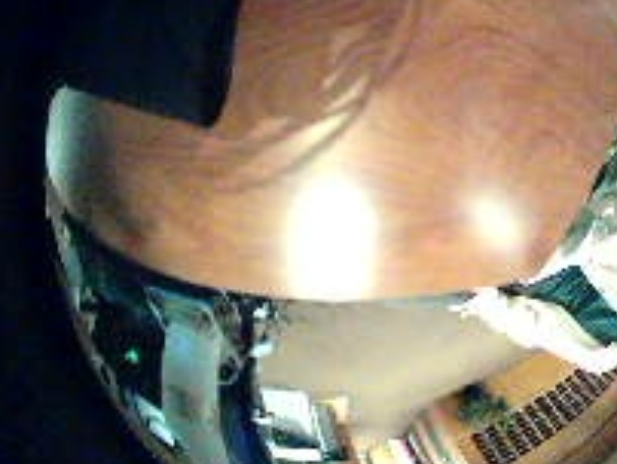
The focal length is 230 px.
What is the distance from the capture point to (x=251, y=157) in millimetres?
162

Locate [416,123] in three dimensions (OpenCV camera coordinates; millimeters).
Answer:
(65, -71, 129)

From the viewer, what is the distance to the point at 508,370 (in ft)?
9.858

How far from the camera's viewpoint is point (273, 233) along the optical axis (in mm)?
197

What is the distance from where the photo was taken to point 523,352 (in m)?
2.650

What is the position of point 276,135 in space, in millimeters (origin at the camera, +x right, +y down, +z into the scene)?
(-24, -57, 150)

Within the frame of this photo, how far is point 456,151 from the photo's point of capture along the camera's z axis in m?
0.135

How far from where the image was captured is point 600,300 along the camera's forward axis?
27.3 cm

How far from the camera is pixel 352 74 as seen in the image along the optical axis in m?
0.119

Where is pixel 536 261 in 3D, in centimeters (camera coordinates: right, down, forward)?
(28.4, 6.2, 20.8)

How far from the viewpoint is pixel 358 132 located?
0.140 metres

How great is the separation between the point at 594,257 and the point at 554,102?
55.5 cm

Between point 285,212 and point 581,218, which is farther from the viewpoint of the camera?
point 581,218

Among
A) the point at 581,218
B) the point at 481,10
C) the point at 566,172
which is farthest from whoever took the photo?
the point at 581,218

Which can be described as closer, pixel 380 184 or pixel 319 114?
pixel 319 114

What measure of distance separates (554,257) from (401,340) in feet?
5.755

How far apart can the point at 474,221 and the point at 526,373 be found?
511.4cm

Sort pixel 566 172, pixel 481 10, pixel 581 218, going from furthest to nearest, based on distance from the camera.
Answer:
pixel 581 218, pixel 566 172, pixel 481 10

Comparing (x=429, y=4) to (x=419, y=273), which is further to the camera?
(x=419, y=273)

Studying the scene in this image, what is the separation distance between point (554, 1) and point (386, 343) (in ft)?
7.103

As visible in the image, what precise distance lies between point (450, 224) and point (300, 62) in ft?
0.561

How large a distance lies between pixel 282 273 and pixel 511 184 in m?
0.222

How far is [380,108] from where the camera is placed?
128mm
